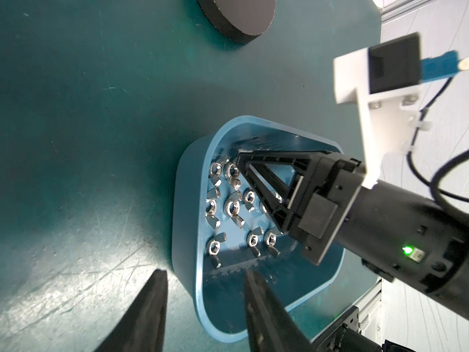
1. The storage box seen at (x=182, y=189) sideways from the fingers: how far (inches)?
0.8 inches to the left.
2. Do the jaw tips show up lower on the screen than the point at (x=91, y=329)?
No.
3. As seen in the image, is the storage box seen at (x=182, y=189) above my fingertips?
Yes.
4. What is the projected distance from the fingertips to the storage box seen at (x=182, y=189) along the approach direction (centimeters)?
7.4 centimeters.
